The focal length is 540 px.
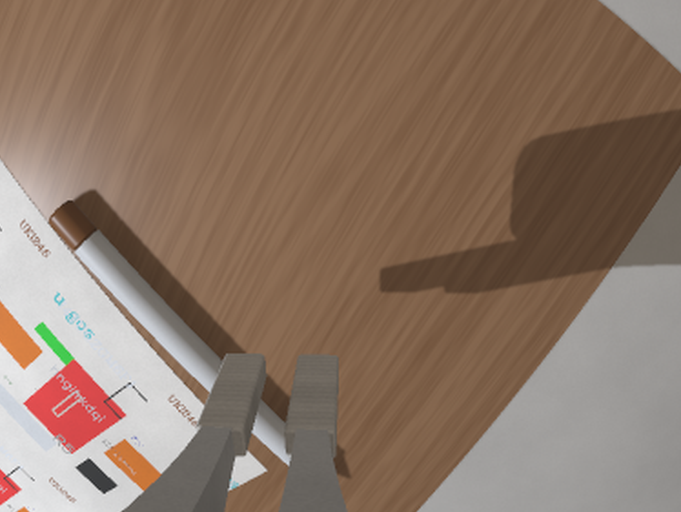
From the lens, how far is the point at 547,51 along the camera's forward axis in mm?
143

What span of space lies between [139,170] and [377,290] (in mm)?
82

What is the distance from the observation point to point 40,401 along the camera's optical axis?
7.20 inches

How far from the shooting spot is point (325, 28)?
0.143 metres

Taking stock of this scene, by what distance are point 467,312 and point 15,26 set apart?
0.172 m

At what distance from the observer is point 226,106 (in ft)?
0.493

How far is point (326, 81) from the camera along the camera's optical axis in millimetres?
148

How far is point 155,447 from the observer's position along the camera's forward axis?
0.188 metres

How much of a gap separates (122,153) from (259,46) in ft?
0.169

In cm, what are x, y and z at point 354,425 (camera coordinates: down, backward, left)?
(5.9, -18.4, -0.5)

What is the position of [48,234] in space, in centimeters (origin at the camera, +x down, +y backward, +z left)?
(-0.9, -16.2, 9.6)

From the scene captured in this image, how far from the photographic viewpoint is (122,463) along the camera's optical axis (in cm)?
19.1

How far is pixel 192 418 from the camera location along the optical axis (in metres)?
0.184
